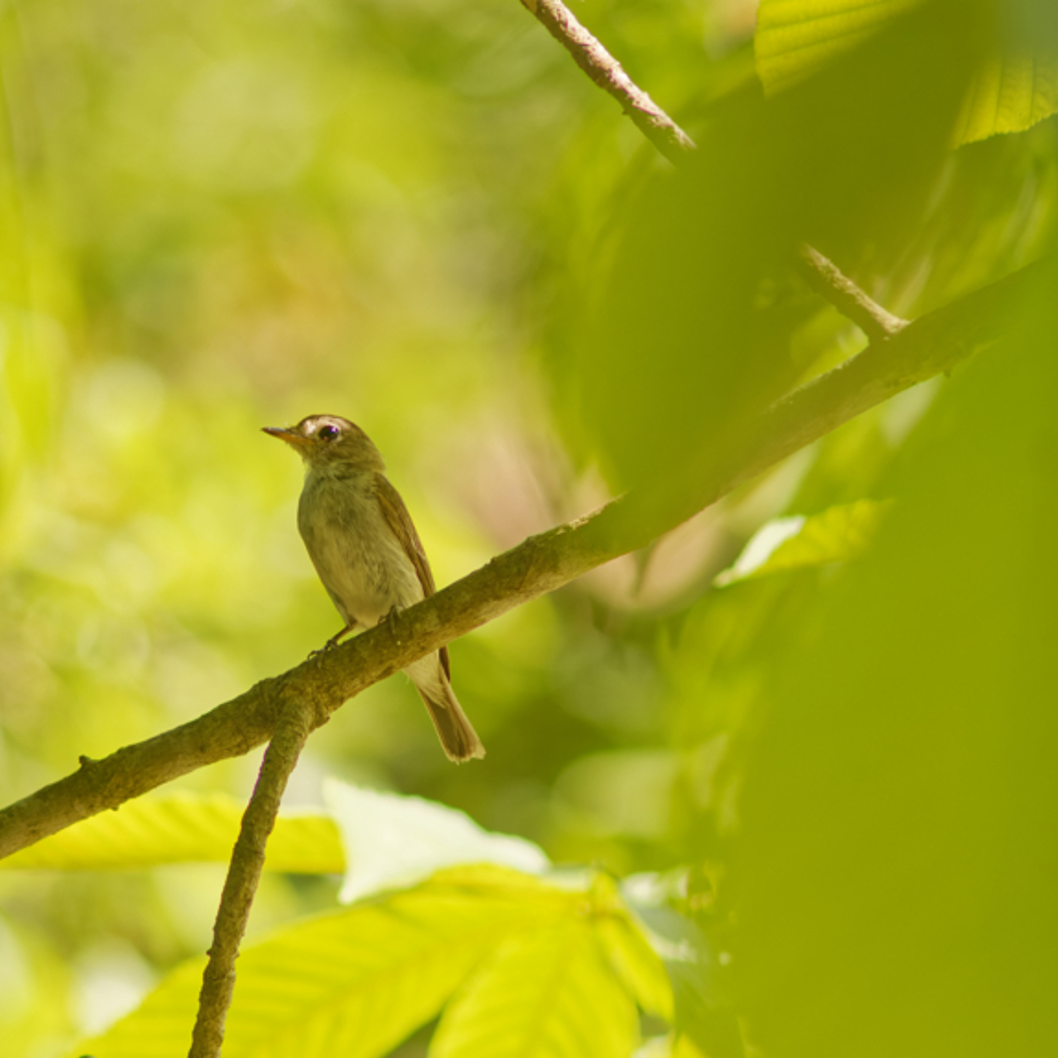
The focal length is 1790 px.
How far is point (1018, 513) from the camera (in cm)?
18.0
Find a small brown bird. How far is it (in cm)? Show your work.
Pixel: (371, 555)
Endpoints: (308, 415), (463, 760)
Size in the image = √((463 − 308)² + (760 − 415)²) = 378 px
Real size ≈ 12.0 cm
Depth = focal length × real size ÷ size in the image = 1790 × 12.0 ÷ 378 = 56.8 cm
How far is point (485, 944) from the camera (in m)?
0.321
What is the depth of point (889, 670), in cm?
17.9
